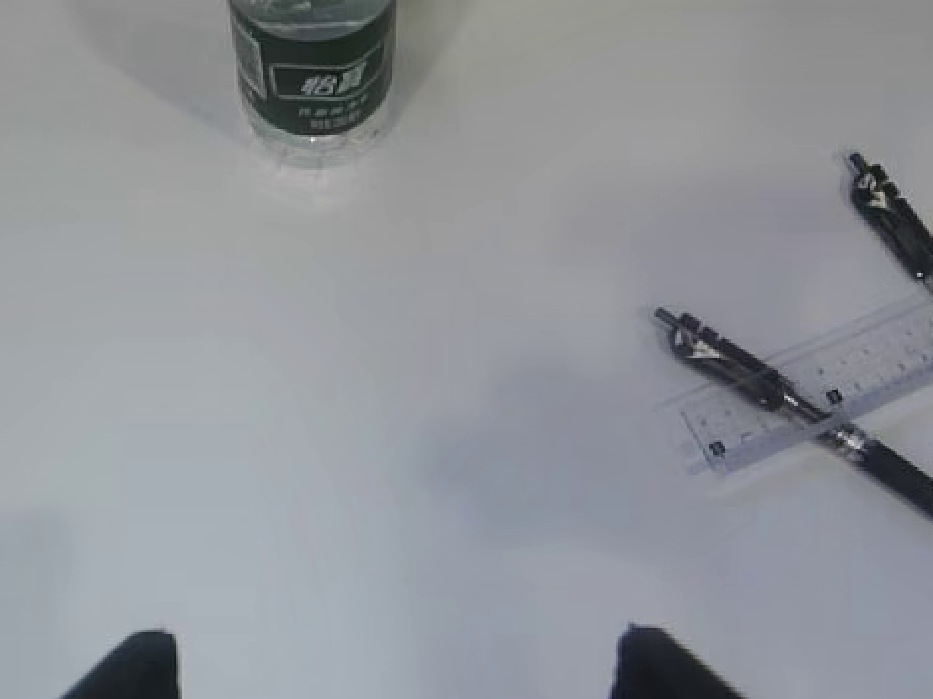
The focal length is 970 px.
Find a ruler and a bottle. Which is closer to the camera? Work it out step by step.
Ruler: pixel (902, 347), depth ≈ 38.6 cm
Bottle: pixel (311, 58), depth ≈ 32.6 cm
Compare the depths: 32.6 < 38.6
Answer: bottle
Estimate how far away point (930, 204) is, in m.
0.405
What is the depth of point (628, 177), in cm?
40.2
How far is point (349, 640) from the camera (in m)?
0.346
